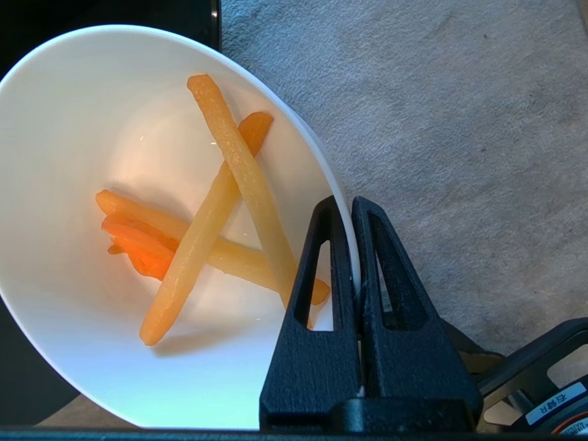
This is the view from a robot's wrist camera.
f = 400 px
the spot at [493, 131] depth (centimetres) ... 69.9
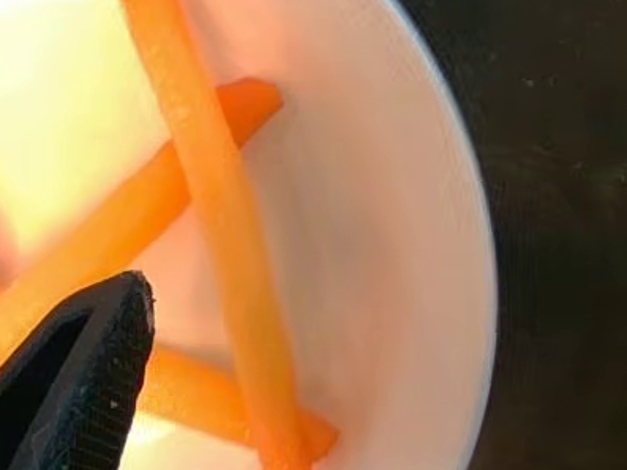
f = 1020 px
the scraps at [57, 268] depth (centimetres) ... 15.0
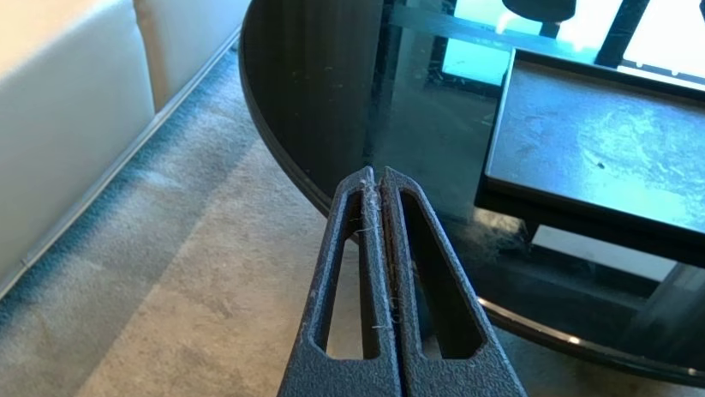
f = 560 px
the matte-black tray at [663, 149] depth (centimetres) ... 59.2
